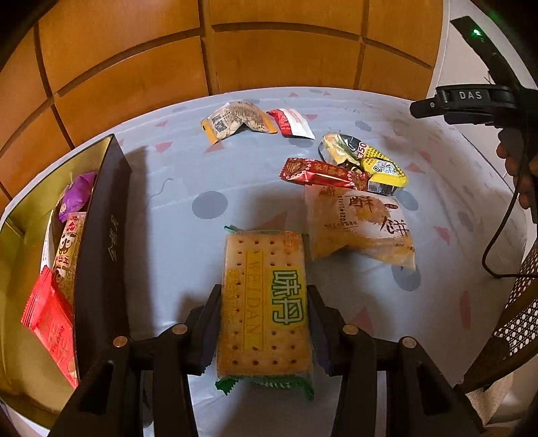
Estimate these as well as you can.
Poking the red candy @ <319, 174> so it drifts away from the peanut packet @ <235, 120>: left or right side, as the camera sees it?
left

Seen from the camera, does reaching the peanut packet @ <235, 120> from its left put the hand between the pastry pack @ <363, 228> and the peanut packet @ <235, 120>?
no

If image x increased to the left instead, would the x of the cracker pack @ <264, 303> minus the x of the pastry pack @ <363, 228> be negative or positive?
positive

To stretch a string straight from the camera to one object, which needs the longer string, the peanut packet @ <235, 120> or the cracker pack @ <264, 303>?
the peanut packet

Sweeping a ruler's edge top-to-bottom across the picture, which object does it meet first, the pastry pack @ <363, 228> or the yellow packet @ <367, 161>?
the yellow packet

